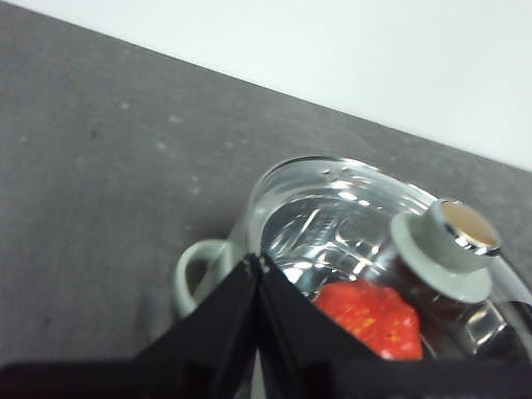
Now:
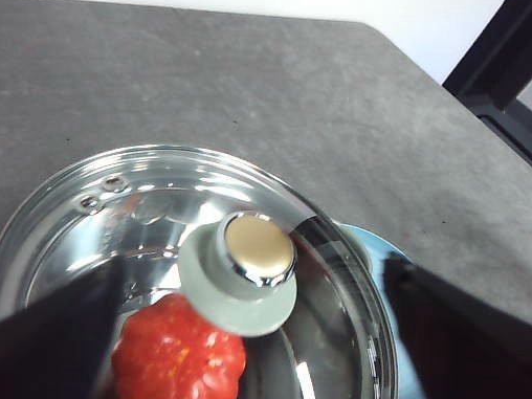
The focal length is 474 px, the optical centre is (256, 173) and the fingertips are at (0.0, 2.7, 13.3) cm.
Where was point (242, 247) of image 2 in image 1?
[454, 219]
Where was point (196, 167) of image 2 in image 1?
[400, 200]
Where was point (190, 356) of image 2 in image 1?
[375, 325]
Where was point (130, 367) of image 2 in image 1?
[324, 312]
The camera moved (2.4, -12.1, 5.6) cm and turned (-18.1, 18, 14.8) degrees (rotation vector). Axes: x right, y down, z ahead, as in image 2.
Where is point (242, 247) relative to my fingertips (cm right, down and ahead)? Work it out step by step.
In image 1: (454, 219)
Lens distortion: small
Without the rotation = (454, 219) rotated by (18.1, -18, -14.8) degrees = (285, 38)
Shift in y = 38 - 247 = -209 px
Pixels from centre = 38 - 173 = -135 px
Depth = (focal length * move down - pixels from centre * move ahead) / shift = (474 * (-12.1) - (-135) * 5.6) / (-209) = (-5735.4 - (-756)) / (-209) = -4979.4 / (-209) = 23.8 cm
Right of the camera = (x - centre x) * depth / focal length = (242 - 256) * 23.8 / 474 = -0.7 cm
Down from the camera = (y - centre y) * depth / focal length = (247 - 173) * 23.8 / 474 = 3.7 cm
Offset = (right, down, depth) - fingertips = (-0.7, 3.7, 23.8) - (0.0, 2.7, 13.3) = (-0.7, 1.0, 10.5) cm
Between the fingers? no
